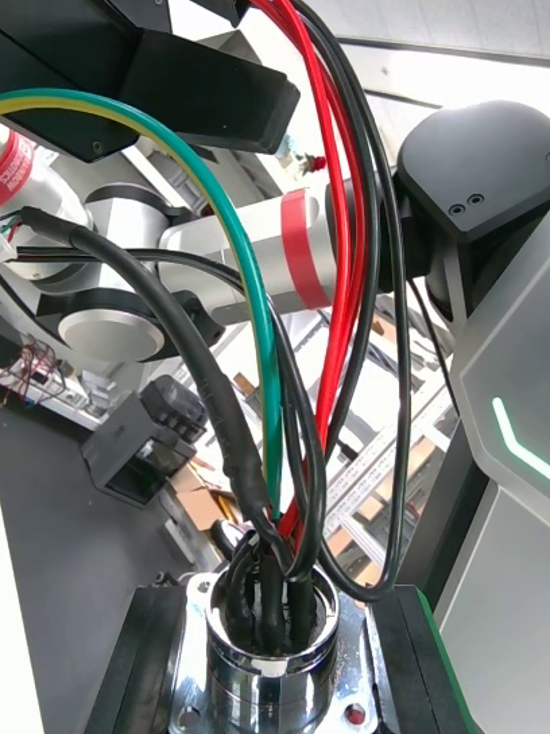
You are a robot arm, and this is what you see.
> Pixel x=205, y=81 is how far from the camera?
About 0.17 meters.
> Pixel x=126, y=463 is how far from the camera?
About 2.76 meters.
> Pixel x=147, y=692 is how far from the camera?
About 0.09 meters.
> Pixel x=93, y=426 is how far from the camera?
About 3.01 meters.
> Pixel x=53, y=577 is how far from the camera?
About 1.88 meters.
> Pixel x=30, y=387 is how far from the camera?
About 2.80 meters.
